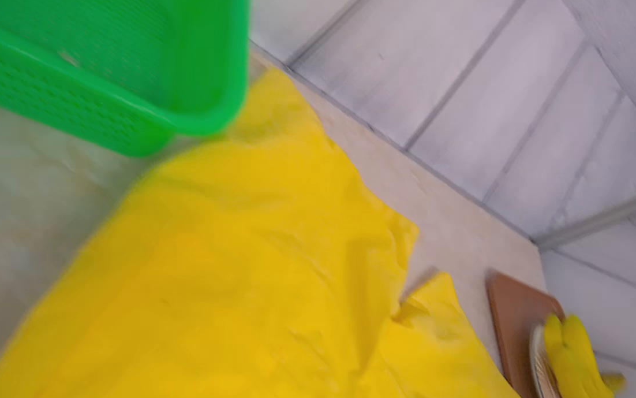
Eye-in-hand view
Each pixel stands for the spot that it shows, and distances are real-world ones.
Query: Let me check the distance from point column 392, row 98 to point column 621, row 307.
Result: ~22.6 in
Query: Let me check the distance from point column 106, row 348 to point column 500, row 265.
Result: ~27.0 in
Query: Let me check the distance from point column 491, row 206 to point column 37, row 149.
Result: ~30.9 in
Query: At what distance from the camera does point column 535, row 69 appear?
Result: ~23.2 in
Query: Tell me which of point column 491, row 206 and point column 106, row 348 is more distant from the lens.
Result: point column 491, row 206
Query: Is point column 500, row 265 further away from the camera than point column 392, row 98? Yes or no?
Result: yes
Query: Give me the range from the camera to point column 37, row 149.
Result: ~11.1 in
